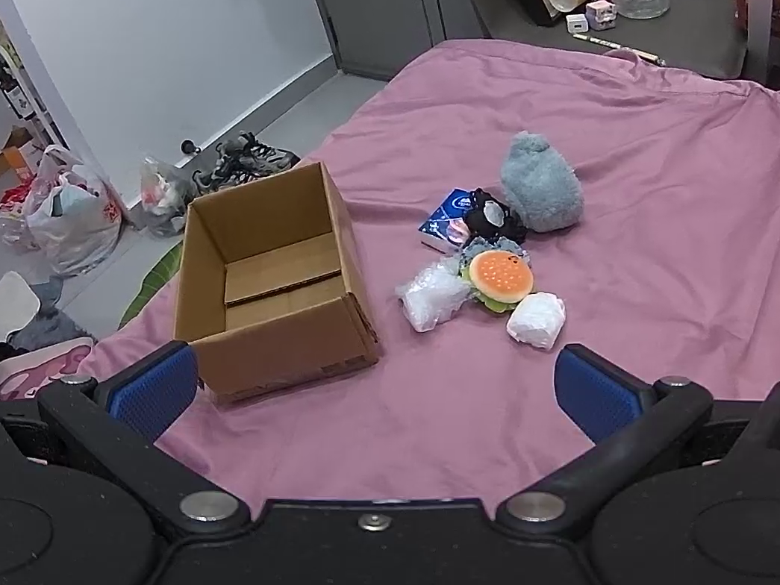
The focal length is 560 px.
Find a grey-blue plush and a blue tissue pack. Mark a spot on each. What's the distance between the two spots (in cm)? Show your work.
Grey-blue plush: pixel (543, 189), depth ≈ 51.3 cm
Blue tissue pack: pixel (442, 233), depth ≈ 56.5 cm
Gap across the image ≈ 10.0 cm
Depth gap = 56.5 − 51.3 = 5.2 cm
Total distance = √(gap across the image² + depth gap²) = √(10.0² + 5.2²) = 11.3 cm
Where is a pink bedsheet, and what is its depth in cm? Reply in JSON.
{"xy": [758, 236], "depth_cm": 43.3}
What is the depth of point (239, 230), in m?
0.615
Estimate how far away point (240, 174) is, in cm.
148.6
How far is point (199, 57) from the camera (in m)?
1.602
